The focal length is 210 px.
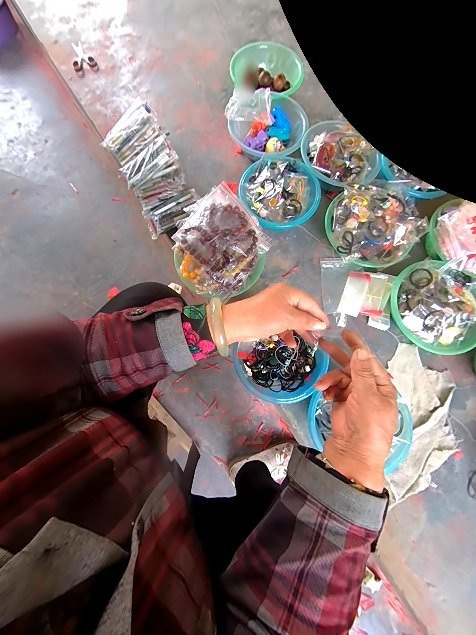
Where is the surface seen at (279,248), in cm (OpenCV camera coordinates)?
(12.5, -20.8, 64.1)

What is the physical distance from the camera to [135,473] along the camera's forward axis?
20.4cm

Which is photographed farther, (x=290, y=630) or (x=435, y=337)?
(x=435, y=337)

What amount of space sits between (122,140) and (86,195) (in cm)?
42.8

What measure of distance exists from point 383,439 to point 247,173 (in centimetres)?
66.4

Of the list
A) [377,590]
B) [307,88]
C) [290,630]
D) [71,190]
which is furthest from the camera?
[71,190]

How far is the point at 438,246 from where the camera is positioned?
0.573 meters

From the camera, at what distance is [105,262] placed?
2.771ft

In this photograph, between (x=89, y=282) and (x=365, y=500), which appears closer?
(x=365, y=500)

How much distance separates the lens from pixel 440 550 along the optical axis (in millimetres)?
495

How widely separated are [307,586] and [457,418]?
24.61 inches

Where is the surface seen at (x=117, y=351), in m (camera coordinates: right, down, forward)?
(-0.137, 0.039, 0.243)

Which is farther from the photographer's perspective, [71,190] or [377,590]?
[71,190]

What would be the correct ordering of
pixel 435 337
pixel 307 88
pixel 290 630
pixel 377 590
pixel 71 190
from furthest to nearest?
pixel 71 190 > pixel 307 88 > pixel 377 590 > pixel 435 337 > pixel 290 630

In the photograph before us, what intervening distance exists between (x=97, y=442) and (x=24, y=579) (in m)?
0.106

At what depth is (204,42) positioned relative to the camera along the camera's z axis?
81.1 cm

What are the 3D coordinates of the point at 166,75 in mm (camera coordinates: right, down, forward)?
(-260, -874, 771)

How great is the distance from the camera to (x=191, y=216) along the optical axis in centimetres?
48.2

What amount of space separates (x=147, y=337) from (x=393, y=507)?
2.285ft

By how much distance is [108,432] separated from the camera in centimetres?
21.5

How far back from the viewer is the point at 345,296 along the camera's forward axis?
1.972ft

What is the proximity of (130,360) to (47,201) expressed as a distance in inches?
41.37

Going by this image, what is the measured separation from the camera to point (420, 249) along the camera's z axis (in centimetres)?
63.4
